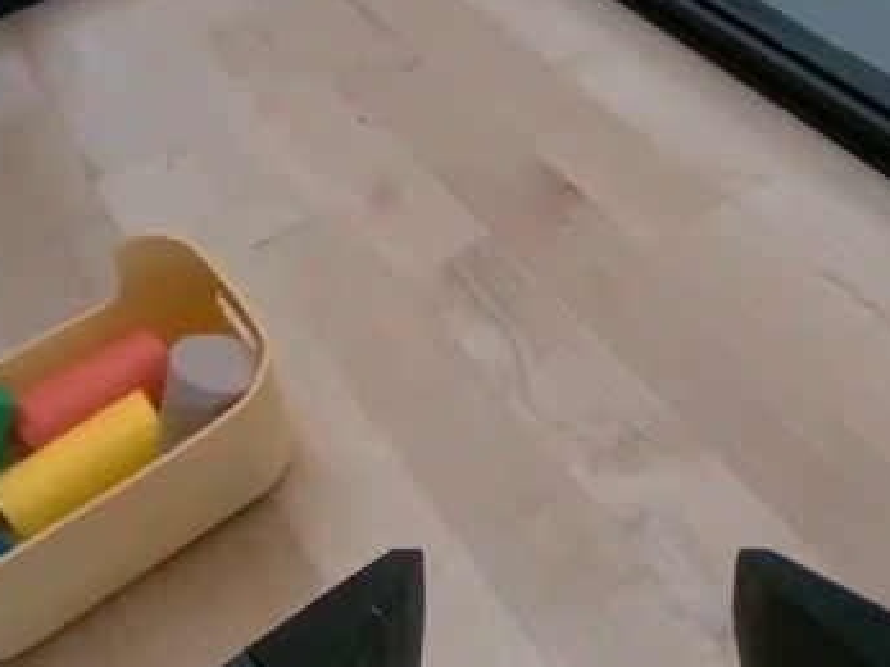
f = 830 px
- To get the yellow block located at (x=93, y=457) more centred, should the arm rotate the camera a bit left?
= yes
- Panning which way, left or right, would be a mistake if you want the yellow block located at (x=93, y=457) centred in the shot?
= right
